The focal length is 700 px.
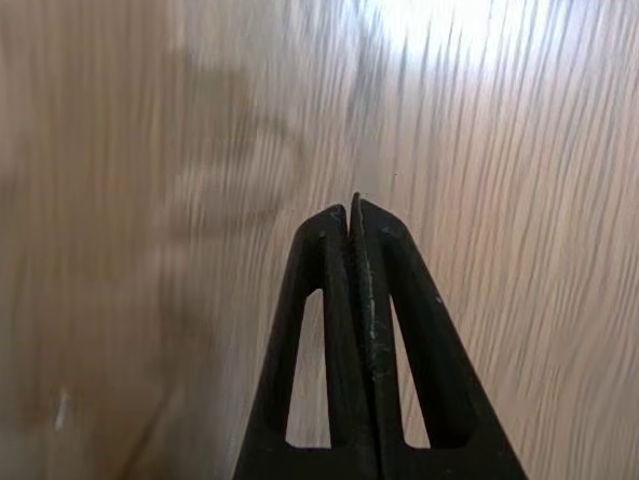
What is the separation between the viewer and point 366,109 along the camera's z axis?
0.441 m

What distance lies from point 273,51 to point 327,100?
4.4 cm

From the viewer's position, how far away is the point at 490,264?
0.474 meters

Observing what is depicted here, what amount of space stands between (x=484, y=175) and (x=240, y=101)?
0.535 ft

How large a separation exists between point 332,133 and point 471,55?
96mm

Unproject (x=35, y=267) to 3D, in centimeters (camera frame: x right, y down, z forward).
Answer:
(-19.2, 1.8, 46.3)

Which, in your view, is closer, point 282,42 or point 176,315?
point 282,42

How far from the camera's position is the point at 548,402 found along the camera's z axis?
0.508 m

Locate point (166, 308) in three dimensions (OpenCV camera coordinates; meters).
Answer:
(-0.105, 0.046, 0.477)

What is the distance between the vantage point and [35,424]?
0.500m

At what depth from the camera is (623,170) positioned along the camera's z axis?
457mm

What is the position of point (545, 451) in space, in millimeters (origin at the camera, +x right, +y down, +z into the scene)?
(167, 156, 521)

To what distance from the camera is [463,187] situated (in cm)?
45.8

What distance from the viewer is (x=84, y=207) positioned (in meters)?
0.452

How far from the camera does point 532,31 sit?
43.0 cm

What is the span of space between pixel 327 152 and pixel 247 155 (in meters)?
0.051

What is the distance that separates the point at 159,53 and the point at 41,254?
0.510 ft

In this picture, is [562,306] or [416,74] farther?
[562,306]

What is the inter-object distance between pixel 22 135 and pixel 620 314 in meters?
0.415

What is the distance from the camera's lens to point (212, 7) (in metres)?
0.419

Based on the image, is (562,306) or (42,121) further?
(562,306)
